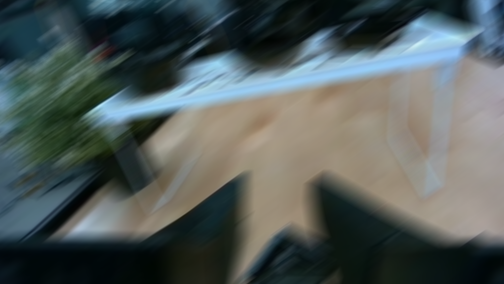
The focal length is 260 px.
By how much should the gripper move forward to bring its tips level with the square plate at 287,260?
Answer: Around 0.086 meters forward.
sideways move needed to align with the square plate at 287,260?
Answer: About 0.020 meters right, I think.
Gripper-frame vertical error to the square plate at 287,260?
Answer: 0.124 meters down in the wrist view.
